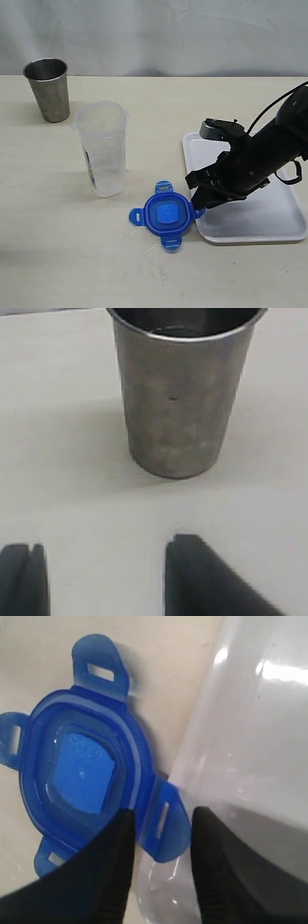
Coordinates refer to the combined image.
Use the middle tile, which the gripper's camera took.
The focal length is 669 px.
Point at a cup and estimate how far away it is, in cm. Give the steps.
Pixel: (185, 361)
Edges: (115, 338), (239, 379)
Size in pixels = √((239 - 115)² + (379 - 338)²) = 131 px
Real size ≈ 7.3 cm
Depth = focal length × real size / size in pixels = 669 × 7.3 / 131 = 37.3 cm
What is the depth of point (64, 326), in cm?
56.8
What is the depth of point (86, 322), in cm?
57.1
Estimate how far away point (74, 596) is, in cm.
37.7
